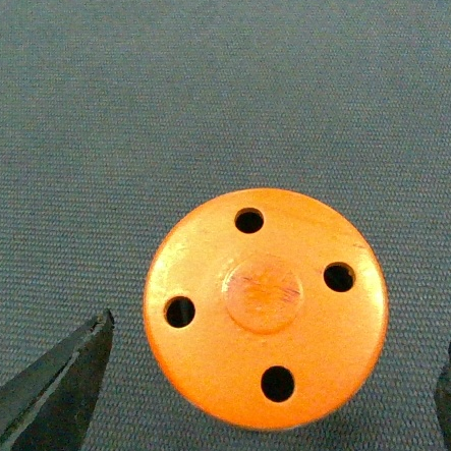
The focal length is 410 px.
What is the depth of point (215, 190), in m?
0.175
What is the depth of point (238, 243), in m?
0.081
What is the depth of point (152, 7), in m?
0.236
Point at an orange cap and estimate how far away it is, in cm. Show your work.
Location: (266, 306)
Endpoints: (155, 258), (376, 359)
Apparent span = √((376 − 155)² + (359 − 258)²) = 243 px
True span ≈ 4.6 cm
Depth = focal length × true span / apparent span = 410 × 4.6 / 243 = 7.8 cm
